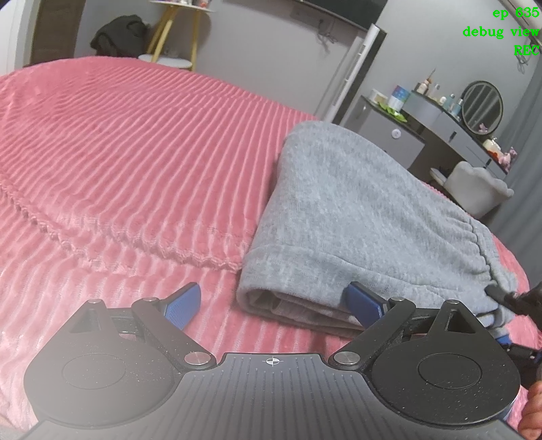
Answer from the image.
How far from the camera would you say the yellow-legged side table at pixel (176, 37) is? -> 1404 mm
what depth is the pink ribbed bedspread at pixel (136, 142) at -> 248 mm
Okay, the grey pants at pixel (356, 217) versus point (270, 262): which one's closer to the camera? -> point (270, 262)
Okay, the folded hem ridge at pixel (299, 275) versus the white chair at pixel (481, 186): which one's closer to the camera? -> the folded hem ridge
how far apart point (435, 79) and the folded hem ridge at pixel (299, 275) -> 1899 mm
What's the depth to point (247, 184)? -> 272 mm
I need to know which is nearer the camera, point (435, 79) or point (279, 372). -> point (279, 372)
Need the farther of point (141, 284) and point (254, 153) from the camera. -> point (254, 153)
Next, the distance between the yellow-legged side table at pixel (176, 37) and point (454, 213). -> 2020 mm
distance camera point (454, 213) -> 279 mm
